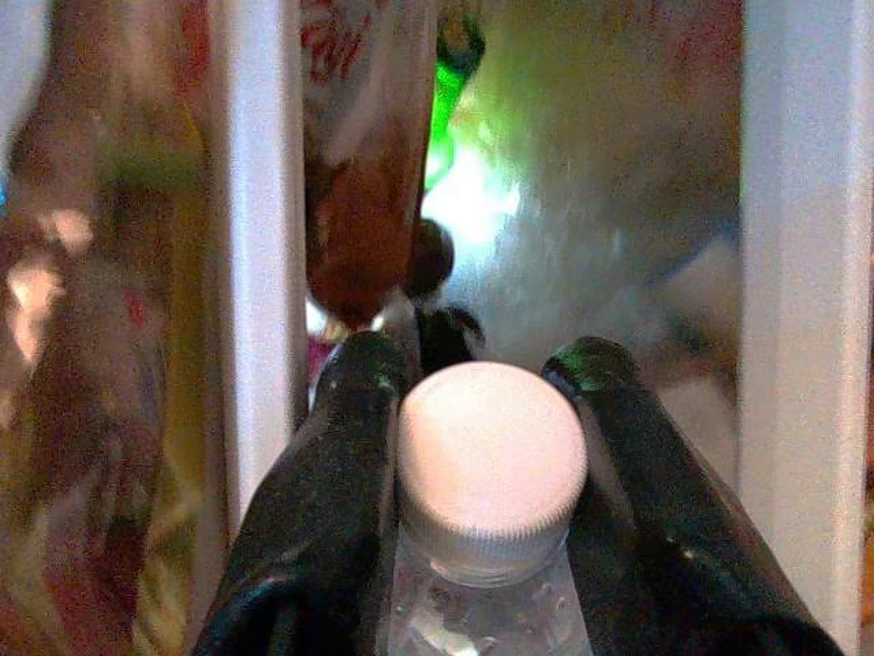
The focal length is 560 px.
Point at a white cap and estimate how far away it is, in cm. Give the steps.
Location: (489, 440)
Endpoints: (492, 362), (492, 585)
Span in pixels = 585 - 362 = 223 px
Real span ~ 3.1 cm
Depth = focal length * real span / span in pixels = 560 * 3.1 / 223 = 7.8 cm
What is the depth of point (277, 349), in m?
0.094
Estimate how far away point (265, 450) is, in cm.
9.3
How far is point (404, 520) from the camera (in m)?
0.077
